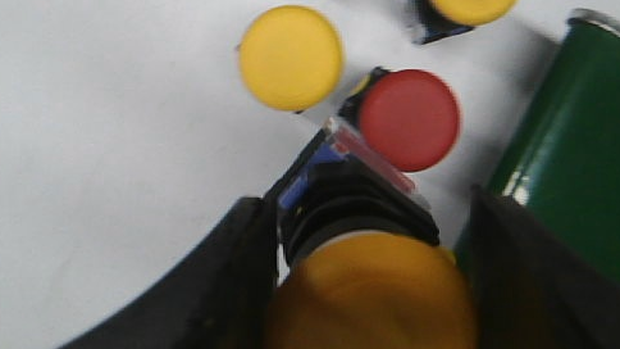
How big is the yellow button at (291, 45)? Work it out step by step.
Real size ≈ 3.8 cm
Opposite edges: (291, 5), (291, 109)
Apparent size = 109 - 5 = 104 px
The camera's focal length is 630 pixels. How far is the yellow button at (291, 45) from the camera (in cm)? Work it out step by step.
Depth = focal length * real size / apparent size = 630 * 3.8 / 104 = 23.0 cm
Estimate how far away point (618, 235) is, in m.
0.25
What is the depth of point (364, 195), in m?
0.14
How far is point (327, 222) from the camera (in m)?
0.13
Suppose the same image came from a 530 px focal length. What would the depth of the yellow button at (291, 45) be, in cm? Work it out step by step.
Depth = focal length * real size / apparent size = 530 * 3.8 / 104 = 19.4 cm
